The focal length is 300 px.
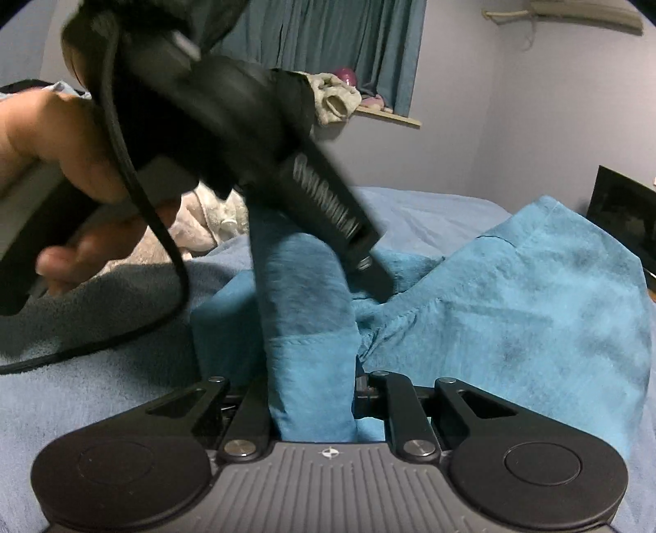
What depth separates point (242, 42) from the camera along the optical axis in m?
1.607

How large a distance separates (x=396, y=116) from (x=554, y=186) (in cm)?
135.0

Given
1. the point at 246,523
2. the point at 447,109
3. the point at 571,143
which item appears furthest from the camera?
the point at 447,109

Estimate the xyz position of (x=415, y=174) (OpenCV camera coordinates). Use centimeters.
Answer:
(71.5, -93.4, 237.7)

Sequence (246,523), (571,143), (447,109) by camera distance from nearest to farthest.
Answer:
(246,523) < (571,143) < (447,109)

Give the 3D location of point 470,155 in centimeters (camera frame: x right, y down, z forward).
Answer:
(129.2, -120.0, 243.5)

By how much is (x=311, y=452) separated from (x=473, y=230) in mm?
936

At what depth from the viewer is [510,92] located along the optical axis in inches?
77.45

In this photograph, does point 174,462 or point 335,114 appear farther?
point 335,114

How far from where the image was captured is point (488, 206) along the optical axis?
1.218m

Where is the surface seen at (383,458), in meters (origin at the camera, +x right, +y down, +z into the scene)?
(0.011, 0.035, 0.056)

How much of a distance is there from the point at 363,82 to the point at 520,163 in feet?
4.835

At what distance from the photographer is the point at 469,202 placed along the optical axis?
1201 mm

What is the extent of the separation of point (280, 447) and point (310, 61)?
101.49 inches

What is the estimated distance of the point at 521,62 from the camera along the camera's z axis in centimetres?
175.2

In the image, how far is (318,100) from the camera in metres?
1.760

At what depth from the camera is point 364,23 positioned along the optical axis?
186.0 cm

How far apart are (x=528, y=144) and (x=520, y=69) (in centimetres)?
75.3

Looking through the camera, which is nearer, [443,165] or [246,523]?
[246,523]

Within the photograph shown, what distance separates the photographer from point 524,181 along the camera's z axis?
2065mm

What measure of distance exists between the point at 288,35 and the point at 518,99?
1964mm

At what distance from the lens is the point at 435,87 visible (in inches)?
80.29

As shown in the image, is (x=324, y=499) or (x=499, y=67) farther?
(x=499, y=67)
